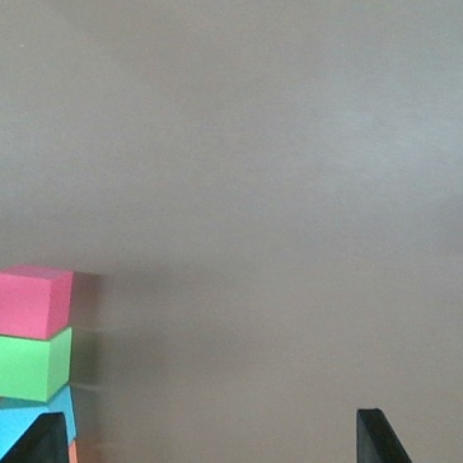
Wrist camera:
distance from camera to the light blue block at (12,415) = 18.8 inches
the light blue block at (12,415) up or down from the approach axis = down
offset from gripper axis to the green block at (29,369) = 7.7 inches to the left, then 4.0 inches down
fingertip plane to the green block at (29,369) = 11.8 inches
